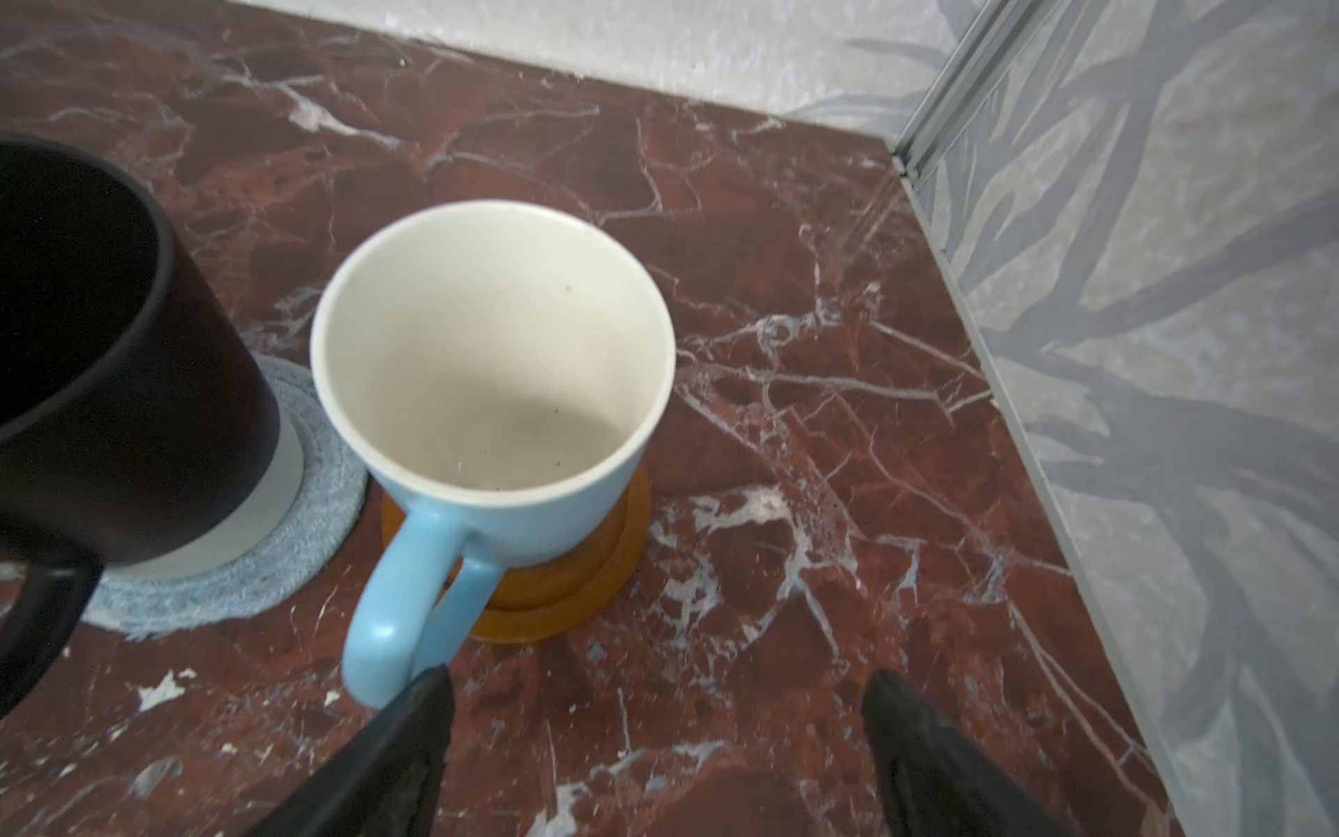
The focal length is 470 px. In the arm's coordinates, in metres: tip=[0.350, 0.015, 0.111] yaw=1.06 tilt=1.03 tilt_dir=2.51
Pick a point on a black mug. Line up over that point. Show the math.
Black mug: at (137, 399)
Where the gripper would land: (604, 712)
Offset right in the picture ≈ -0.118 m
Offset up in the picture ≈ 0.052 m
Picture right, in the arm's axes = (cos(yaw), sin(yaw)) = (cos(1.06), sin(1.06)) = (0.489, 0.872)
Picture up, in the arm's axes = (-sin(yaw), cos(yaw)) = (-0.872, 0.489)
Move = offset right * picture right + offset up * picture up = -0.118 * (0.489, 0.872) + 0.052 * (-0.872, 0.489) = (-0.103, -0.077) m
Target = tip + move = (0.350, 0.015) + (-0.103, -0.077) = (0.247, -0.062) m
Distance to move = sqrt((-0.103)^2 + (-0.077)^2) = 0.129 m
Lined up already (within 0.02 m)? 0.129 >= 0.02, so no
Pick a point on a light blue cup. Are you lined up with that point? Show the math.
Light blue cup: at (476, 271)
Where the gripper would land: (604, 712)
Offset right in the picture ≈ -0.055 m
Offset up in the picture ≈ 0.098 m
Picture right, in the arm's axes = (cos(yaw), sin(yaw)) = (cos(1.06), sin(1.06)) = (0.489, 0.872)
Picture up, in the arm's axes = (-sin(yaw), cos(yaw)) = (-0.872, 0.489)
Move = offset right * picture right + offset up * picture up = -0.055 * (0.489, 0.872) + 0.098 * (-0.872, 0.489) = (-0.112, 0.000) m
Target = tip + move = (0.350, 0.015) + (-0.112, 0.000) = (0.238, 0.015) m
Distance to move = sqrt((-0.112)^2 + 0.000^2) = 0.112 m
Lined up (within 0.02 m)? 0.112 >= 0.02, so no
